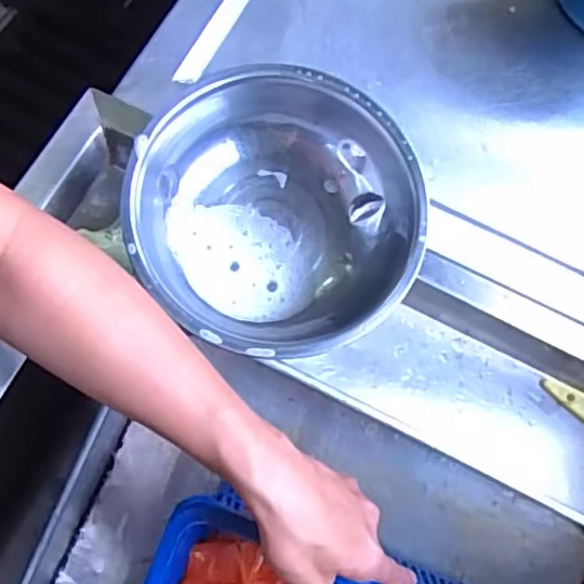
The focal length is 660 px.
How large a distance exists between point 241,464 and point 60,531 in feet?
0.870

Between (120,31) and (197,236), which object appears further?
(120,31)

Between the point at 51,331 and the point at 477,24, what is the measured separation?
0.557 metres

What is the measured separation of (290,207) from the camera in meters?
0.576

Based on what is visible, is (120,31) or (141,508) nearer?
(141,508)

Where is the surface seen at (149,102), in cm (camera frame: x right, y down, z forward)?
(-13.2, -17.6, 59.2)

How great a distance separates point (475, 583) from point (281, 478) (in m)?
0.246

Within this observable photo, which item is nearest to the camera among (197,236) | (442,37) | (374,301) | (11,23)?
(374,301)

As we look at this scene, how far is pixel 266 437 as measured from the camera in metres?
0.392

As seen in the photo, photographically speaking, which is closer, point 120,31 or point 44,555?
point 44,555

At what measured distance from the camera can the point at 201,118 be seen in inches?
20.70

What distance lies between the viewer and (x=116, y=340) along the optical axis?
14.63 inches

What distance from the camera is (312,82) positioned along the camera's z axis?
511 mm

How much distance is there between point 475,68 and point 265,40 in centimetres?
21.8

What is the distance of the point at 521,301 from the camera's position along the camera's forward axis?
1.933ft

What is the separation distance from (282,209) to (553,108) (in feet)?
1.072

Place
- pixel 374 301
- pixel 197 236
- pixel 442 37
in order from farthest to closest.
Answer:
pixel 442 37 → pixel 197 236 → pixel 374 301

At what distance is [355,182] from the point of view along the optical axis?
22.23 inches

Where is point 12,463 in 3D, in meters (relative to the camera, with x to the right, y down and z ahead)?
(-0.269, 0.162, 0.651)

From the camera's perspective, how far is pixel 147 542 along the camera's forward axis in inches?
22.64

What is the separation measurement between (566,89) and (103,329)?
555 millimetres

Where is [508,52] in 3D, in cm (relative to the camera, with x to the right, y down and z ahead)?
(23.1, -25.6, 68.4)

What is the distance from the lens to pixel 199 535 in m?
0.545
